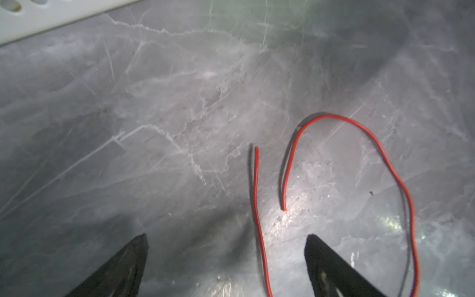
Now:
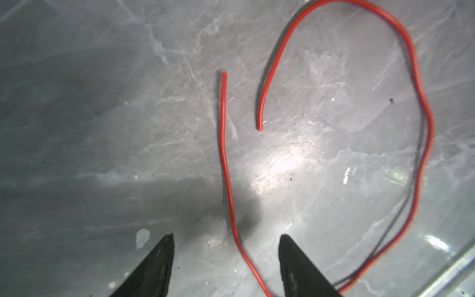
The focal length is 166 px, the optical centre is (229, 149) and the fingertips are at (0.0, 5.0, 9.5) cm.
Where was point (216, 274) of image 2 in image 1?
out of view
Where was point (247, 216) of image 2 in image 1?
out of view
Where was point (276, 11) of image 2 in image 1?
[278, 138]
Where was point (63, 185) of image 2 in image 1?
out of view
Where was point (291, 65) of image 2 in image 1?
[294, 173]
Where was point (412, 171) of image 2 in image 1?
[404, 249]
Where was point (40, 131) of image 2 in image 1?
[94, 246]
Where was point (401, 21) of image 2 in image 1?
[371, 131]
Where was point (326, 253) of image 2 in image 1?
out of view
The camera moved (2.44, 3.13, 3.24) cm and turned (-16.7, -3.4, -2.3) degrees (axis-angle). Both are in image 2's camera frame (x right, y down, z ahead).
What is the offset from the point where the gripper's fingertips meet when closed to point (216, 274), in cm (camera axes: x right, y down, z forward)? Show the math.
In image 1: out of view, so can't triangulate
Estimated depth ≈ 11.5 cm
Right of the camera ≈ -0.9 cm
Down from the camera ≈ 8.1 cm
From the fingertips = (right, down, depth) - fingertips = (-0.9, 8.1, 11.5) - (0.0, 5.0, 9.5) = (-0.9, 3.1, 2.0) cm
Between the fingers? no
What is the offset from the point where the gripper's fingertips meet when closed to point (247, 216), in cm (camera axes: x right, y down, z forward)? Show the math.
In image 1: out of view, so can't triangulate
Estimated depth ≈ 11.4 cm
Right of the camera ≈ 1.2 cm
Down from the camera ≈ 4.3 cm
From the fingertips = (right, down, depth) - fingertips = (1.2, 4.3, 11.4) - (0.0, 5.0, 9.5) = (1.2, -0.7, 1.9) cm
Between the fingers? no
